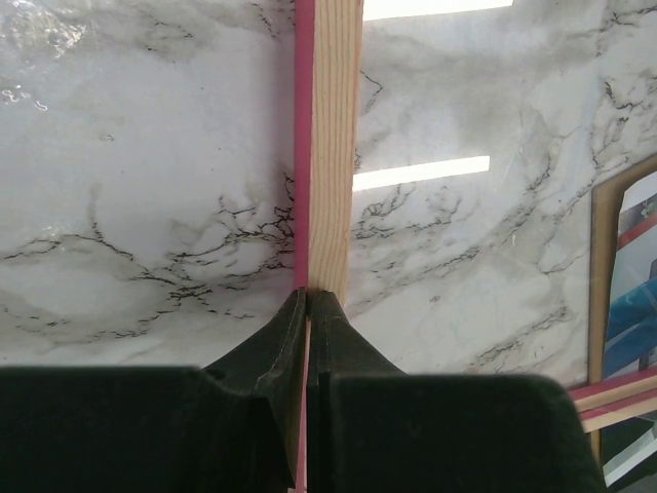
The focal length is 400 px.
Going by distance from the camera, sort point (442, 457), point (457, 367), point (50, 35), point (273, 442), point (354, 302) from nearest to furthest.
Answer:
point (442, 457)
point (273, 442)
point (50, 35)
point (354, 302)
point (457, 367)

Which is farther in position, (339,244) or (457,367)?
(457,367)

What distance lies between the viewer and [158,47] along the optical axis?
11.7cm

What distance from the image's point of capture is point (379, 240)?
6.86 inches

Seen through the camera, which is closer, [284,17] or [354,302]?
[284,17]

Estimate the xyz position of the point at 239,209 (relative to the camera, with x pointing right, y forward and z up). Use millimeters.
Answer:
(-33, 146, 15)

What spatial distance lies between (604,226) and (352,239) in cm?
15.1

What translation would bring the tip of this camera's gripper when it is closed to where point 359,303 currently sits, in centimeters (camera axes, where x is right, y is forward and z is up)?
(1.9, 3.5, -0.5)

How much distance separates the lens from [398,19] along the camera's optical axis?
0.139 metres

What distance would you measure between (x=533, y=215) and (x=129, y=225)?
0.183 metres

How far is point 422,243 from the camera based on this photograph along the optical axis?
18.3 cm

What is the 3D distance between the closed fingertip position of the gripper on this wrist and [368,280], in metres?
0.039

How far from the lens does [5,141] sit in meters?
0.113

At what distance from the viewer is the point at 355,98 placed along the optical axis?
0.440 feet

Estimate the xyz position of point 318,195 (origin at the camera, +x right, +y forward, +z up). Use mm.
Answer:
(-4, 138, 19)

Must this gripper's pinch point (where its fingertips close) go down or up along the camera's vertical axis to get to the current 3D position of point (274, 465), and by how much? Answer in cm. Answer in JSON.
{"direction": "down", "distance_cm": 1.8}

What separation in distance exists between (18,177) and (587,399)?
34.4 cm

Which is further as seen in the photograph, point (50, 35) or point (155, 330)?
point (155, 330)

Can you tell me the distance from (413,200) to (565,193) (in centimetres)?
9.1

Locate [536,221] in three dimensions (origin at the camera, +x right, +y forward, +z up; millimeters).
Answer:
(105, 205, 15)

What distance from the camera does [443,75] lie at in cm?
15.4

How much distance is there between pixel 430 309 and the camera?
20.3 cm

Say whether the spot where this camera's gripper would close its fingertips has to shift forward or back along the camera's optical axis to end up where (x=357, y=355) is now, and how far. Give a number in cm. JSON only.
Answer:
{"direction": "back", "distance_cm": 6.4}

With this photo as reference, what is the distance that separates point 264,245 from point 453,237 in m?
0.090

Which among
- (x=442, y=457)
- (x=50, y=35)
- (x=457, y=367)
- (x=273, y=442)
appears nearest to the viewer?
(x=442, y=457)

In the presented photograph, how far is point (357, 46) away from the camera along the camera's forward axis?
0.432 feet

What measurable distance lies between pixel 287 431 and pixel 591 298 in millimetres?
240
